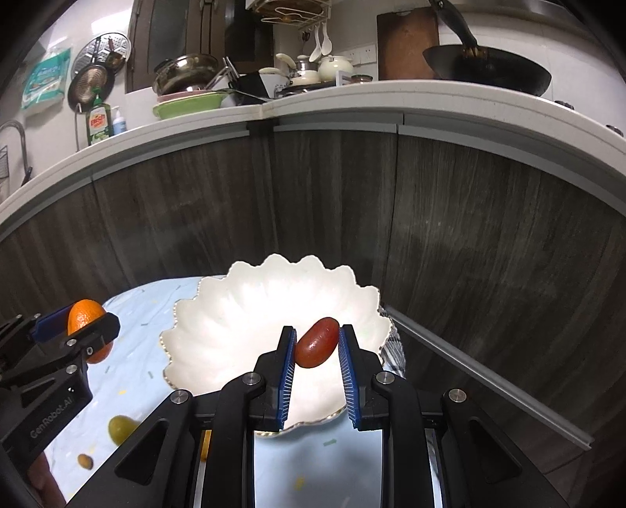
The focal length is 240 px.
<question>Give your best guess for how wide the small red-brown date at (316, 346) is. Use a full sentence.</question>
<answer>The small red-brown date at (316, 346) is roughly 16 millimetres across.</answer>
<question>The small red-brown date at (316, 346) and the white scalloped bowl at (235, 318): which of them is farther from the lens? Use a full sentence.</question>
<answer>Of the small red-brown date at (316, 346) and the white scalloped bowl at (235, 318), the one farther from the camera is the white scalloped bowl.</answer>
